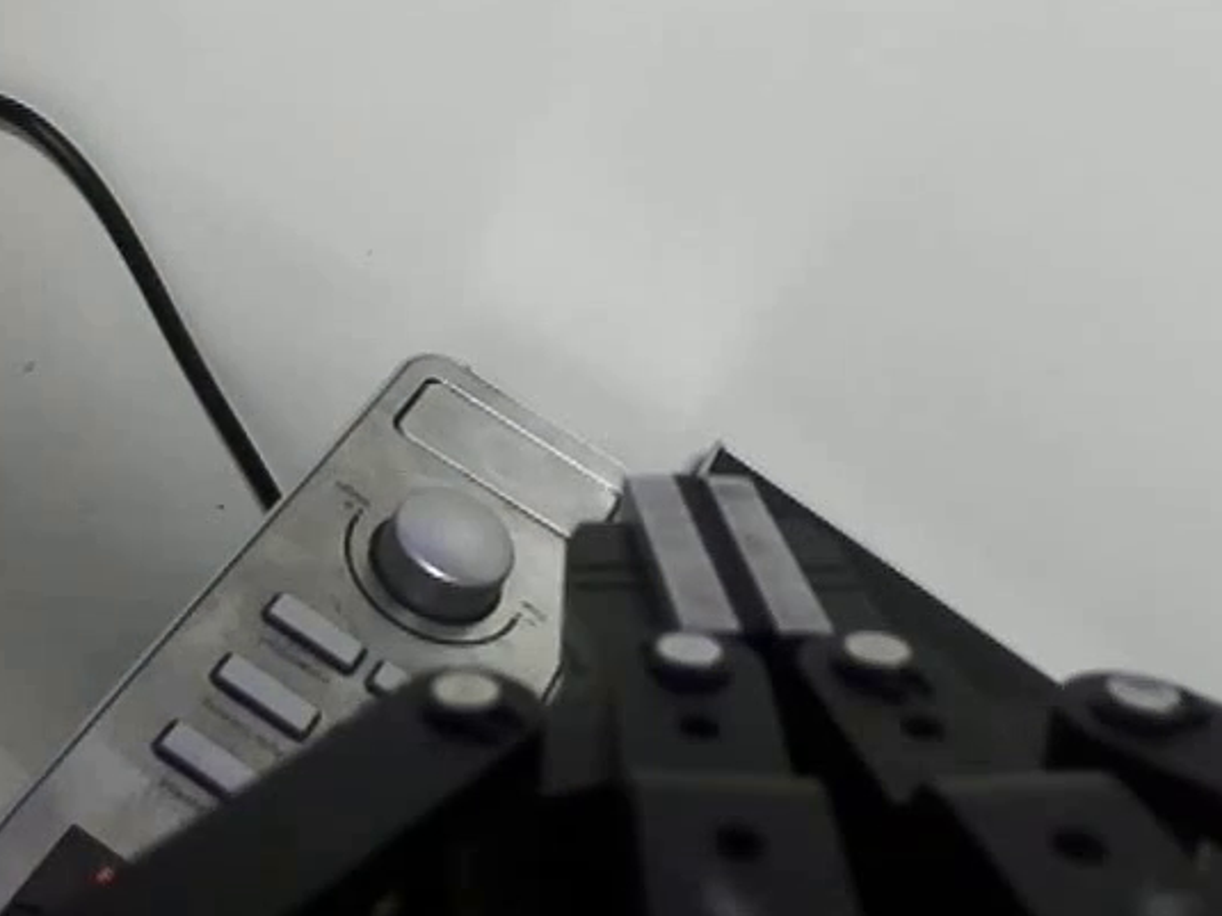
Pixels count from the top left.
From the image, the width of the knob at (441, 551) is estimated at 3.1cm.
